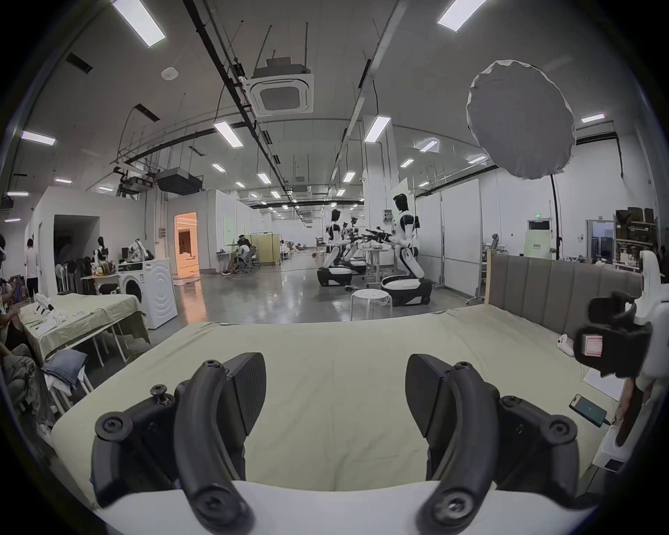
### Which sits in front relative to the camera, the point at <453, 151> or the point at <209, 291>?
The point at <209, 291>

### Pick the nearer of the point at <248, 264> and the point at <321, 303>.
The point at <321, 303>

### What's the spatial distance between the point at <363, 353> and the point at <209, 291> (centimetres)? No need to be exact. Don't use digits.
Four hundred thirty-six centimetres

### I need to know: is the point at <262, 301> nearer the camera than the point at <363, 353> is? (Y/N)
N

### What is the Euclidean distance between the point at <321, 303> and the point at <340, 110> (centimetres)? No need to be exact. Don't use digits.
Five hundred ninety-two centimetres

### From where this photo was taken, how far away is the point at <340, 110> (centimetres)? No need to be exact. Don't use digits.
Five hundred two centimetres

### Any idea how far the point at <453, 151> is from the point at <248, 264> (centimetres)? No need to be exact. Don't use digits.
Nine hundred sixty-five centimetres

